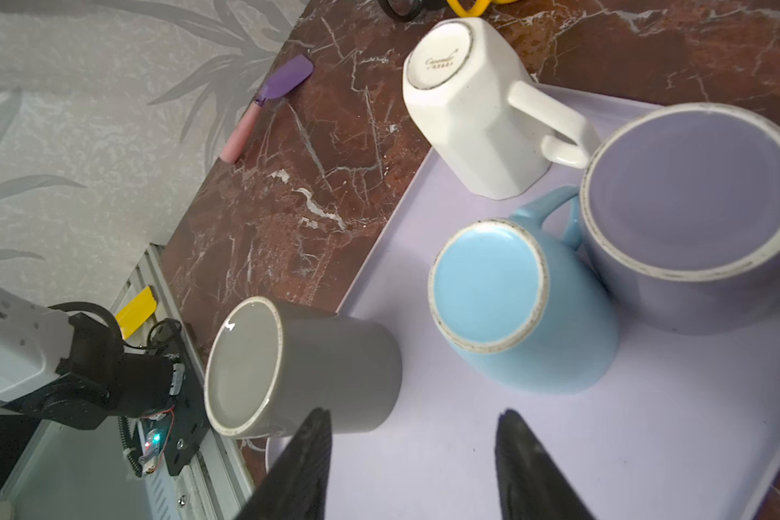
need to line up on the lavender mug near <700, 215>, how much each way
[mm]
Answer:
116 mm to the right / 24 mm up
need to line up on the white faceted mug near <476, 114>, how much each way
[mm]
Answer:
43 mm to the right / 41 mm up
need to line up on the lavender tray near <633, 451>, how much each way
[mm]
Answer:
121 mm to the right / 103 mm down
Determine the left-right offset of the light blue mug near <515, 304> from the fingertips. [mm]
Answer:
46 mm to the right
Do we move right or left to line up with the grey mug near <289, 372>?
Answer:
left
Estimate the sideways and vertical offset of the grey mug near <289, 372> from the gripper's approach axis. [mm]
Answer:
65 mm to the left / 79 mm down
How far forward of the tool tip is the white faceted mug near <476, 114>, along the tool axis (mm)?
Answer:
154 mm
